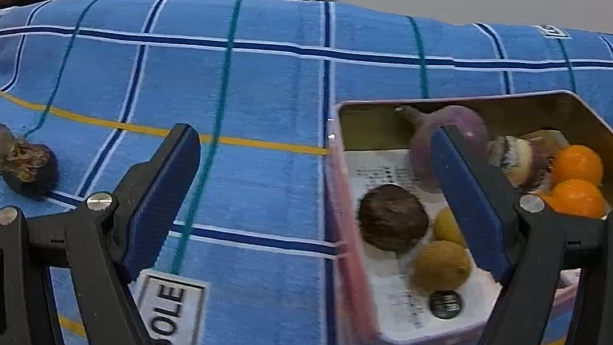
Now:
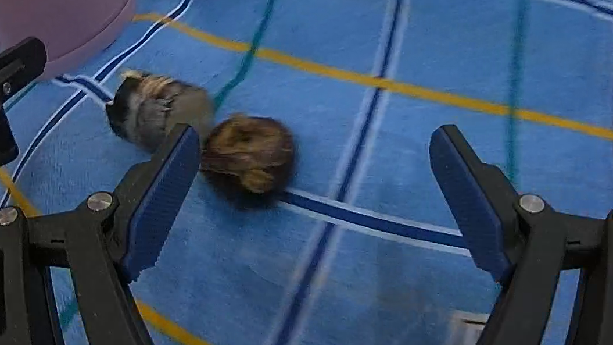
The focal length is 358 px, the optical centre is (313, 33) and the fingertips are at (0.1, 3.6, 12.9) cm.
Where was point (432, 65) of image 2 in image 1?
[158, 110]
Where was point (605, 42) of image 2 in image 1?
[311, 77]
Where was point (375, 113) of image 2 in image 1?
[113, 144]
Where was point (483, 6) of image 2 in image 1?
[197, 63]
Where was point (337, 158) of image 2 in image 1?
[84, 172]
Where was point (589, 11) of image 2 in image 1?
[293, 54]
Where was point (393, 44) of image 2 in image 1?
[132, 98]
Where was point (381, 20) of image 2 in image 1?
[126, 82]
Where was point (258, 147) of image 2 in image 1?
[29, 156]
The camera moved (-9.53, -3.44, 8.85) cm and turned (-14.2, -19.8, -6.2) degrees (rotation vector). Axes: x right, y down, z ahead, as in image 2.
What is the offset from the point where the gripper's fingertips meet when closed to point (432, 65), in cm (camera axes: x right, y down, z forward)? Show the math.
Same point in image 1: (158, 110)
Lens distortion: too large to triangulate
Depth ≈ 19.5 cm
Right of the camera ≈ 6.7 cm
Down from the camera ≈ 1.8 cm
From the fingertips = (right, down, depth) - fingertips = (6.7, 1.8, 19.5) - (0.1, 3.6, 12.9) = (6.6, -1.8, 6.6) cm
If I closed now, would that point be between the fingertips? no
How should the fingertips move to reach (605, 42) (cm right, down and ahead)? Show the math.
Same point in image 1: (311, 77)
Lens distortion: too large to triangulate
Depth ≈ 17.0 cm
Right of the camera ≈ 18.4 cm
Down from the camera ≈ 0.6 cm
From the fingertips = (right, down, depth) - fingertips = (18.4, 0.6, 17.0) - (0.1, 3.6, 12.9) = (18.3, -3.0, 4.1) cm
If I closed now, would that point be between the fingertips? no
